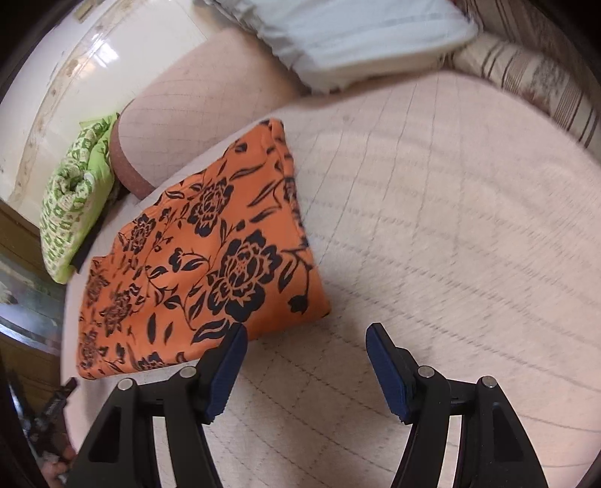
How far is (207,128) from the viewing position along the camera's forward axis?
43.8cm

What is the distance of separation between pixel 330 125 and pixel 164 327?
12.88 inches

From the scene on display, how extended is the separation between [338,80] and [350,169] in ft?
0.645

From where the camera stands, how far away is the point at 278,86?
1.258ft

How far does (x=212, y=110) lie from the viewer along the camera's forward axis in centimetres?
40.9

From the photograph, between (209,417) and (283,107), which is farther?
(283,107)

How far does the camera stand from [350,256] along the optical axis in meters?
0.201

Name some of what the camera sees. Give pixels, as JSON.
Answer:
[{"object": "pale grey pillow", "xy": [338, 33]}, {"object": "striped cushion", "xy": [533, 82]}]

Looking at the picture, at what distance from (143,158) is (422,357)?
0.662m

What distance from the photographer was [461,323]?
5.57 inches

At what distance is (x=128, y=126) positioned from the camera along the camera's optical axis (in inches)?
14.25

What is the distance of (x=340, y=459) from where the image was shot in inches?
4.60

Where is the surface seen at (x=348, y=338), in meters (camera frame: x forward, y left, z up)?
(0.159, -0.032, -0.056)

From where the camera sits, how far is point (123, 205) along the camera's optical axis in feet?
1.700

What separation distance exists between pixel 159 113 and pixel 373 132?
48.6cm

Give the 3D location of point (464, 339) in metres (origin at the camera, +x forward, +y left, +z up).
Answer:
(0.135, -0.120, -0.059)

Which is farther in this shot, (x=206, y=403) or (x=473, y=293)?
(x=473, y=293)

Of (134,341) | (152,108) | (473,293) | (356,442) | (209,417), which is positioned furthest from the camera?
(152,108)
